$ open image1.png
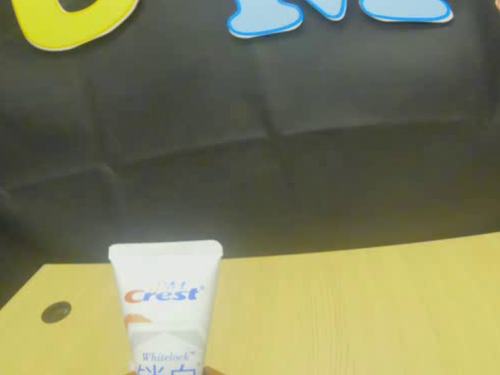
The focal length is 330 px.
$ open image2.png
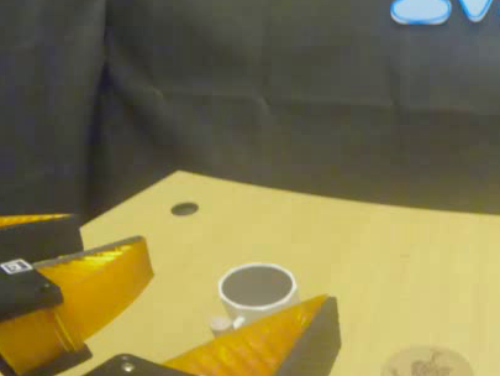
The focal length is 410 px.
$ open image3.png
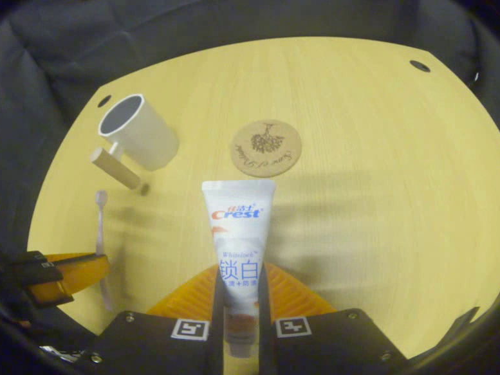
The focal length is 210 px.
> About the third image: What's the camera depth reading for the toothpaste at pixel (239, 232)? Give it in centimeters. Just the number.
11.4
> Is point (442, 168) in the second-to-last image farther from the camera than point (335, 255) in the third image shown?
yes
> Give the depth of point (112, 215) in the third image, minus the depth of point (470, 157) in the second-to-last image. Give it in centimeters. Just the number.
-37.9
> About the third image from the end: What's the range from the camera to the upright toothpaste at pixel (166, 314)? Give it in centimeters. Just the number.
10.4
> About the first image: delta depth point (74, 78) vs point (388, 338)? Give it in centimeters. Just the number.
21.8
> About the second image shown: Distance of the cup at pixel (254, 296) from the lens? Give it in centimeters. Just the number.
41.1
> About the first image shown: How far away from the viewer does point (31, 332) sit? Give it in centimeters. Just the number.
33.8
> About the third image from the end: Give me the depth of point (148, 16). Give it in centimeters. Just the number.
46.9
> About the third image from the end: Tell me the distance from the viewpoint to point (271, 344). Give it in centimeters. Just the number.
31.4
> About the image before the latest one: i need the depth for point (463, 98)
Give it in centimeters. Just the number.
61.5
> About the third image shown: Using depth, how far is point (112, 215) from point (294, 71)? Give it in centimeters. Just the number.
42.6
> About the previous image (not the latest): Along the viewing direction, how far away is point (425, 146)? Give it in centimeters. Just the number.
69.9
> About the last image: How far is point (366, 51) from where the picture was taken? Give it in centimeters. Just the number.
32.0
